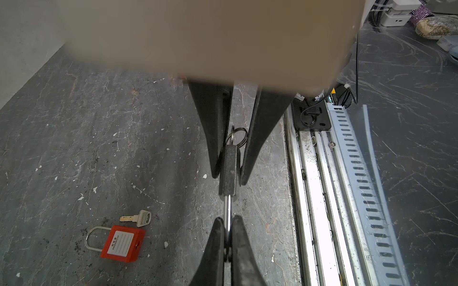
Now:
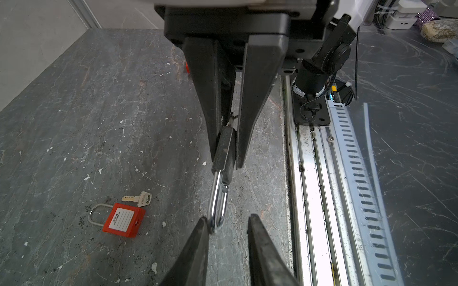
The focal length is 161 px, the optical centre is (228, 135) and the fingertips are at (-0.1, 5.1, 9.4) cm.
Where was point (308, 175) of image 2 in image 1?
[312, 184]
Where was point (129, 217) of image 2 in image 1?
[129, 240]
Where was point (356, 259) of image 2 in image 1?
[365, 270]
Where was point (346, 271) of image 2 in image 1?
[355, 283]
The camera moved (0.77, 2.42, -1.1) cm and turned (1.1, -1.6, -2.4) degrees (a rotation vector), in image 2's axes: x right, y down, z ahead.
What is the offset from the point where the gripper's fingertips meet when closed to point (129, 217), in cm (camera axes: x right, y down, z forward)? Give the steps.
In image 1: (129, 240)
Lens distortion: small
Without the rotation = (129, 240) rotated by (-1.1, 1.6, 2.4) degrees = (130, 238)
Shift in y = 238 - 217 = 21 px
Pixels from centre = 238 - 135 = 103 px
Depth = (focal length × move down - pixels from centre × move ahead) / shift = (161 × 2.42 - 103 × (-1.1)) / 21 = (389.62 - (-113.3)) / 21 = 502.92 / 21 = 23.9 cm
Right of the camera ≈ -14.7 cm
Down from the camera ≈ 11.5 cm
From the fingertips = (right, down, depth) - fingertips = (-14.7, 11.5, 23.9) - (-0.1, 5.1, 9.4) = (-14.6, 6.4, 14.5) cm
Would the fingertips close on that exact spot? no
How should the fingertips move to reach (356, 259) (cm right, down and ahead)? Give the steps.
In image 1: (365, 270)
Lens distortion: small
Without the rotation = (365, 270) rotated by (-1.1, 1.6, 2.4) degrees = (369, 285)
Shift in y = 285 - 259 = 26 px
Pixels from centre = 285 - 135 = 150 px
Depth = (focal length × move down - pixels from centre × move ahead) / shift = (161 × 2.42 - 150 × (-1.1)) / 26 = (389.62 - (-165)) / 26 = 554.62 / 26 = 21.3 cm
Right of the camera ≈ 17.0 cm
Down from the camera ≈ 15.5 cm
From the fingertips = (right, down, depth) - fingertips = (17.0, 15.5, 21.3) - (-0.1, 5.1, 9.4) = (17.1, 10.4, 11.9) cm
Would the fingertips close on that exact spot? no
